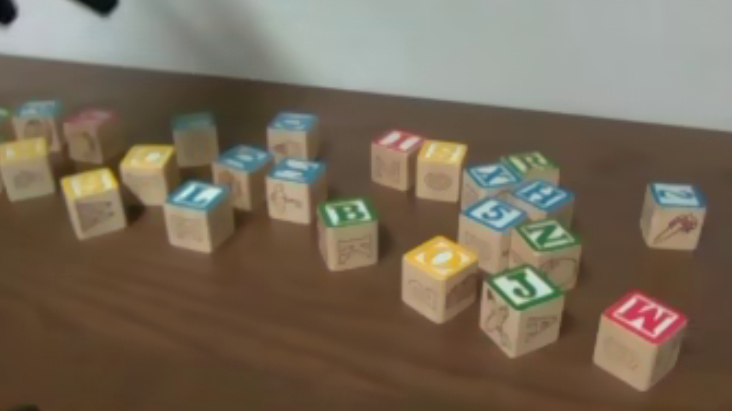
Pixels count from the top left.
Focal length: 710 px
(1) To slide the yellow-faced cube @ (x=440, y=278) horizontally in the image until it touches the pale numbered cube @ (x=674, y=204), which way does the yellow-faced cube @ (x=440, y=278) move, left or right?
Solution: Right
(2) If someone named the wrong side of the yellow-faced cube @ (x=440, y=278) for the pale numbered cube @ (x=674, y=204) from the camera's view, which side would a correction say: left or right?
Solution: Right
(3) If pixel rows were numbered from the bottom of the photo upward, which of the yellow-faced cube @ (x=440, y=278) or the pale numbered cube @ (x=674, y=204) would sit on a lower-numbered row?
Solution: The yellow-faced cube
